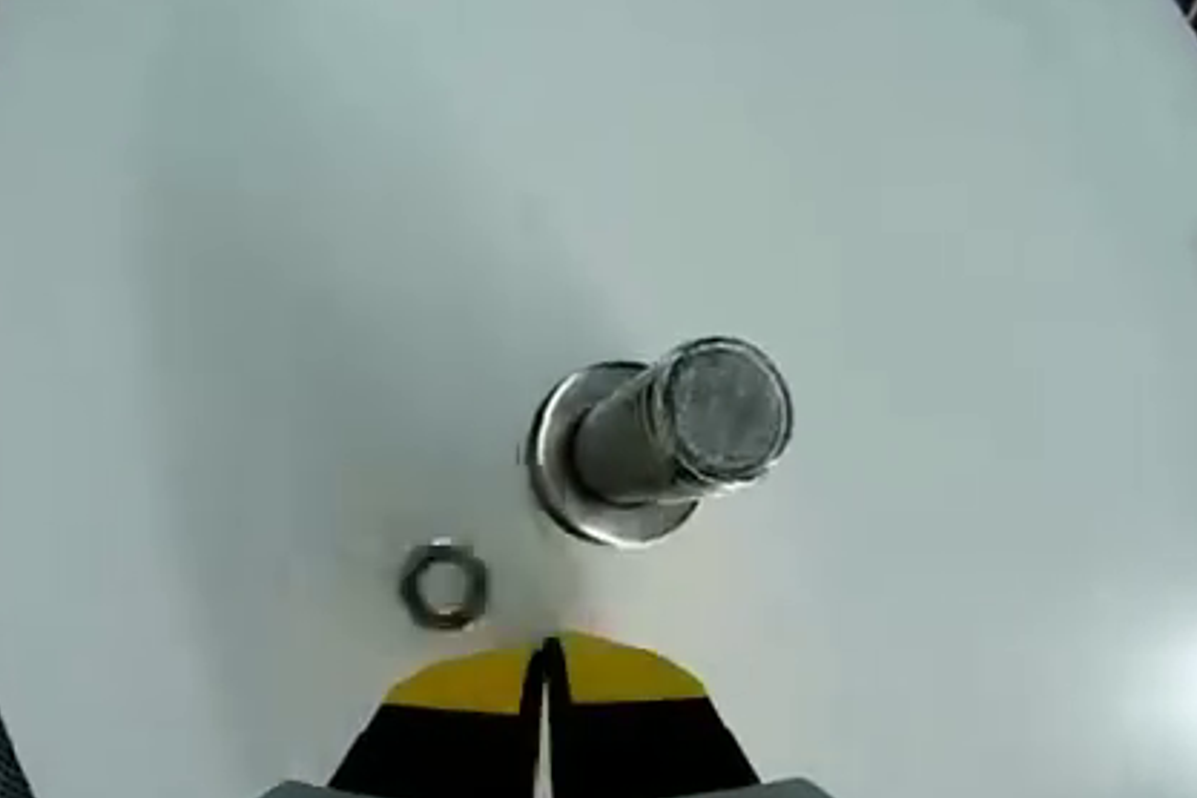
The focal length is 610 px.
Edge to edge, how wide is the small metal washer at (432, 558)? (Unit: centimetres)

1.8cm

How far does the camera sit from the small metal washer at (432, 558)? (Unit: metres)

0.122m

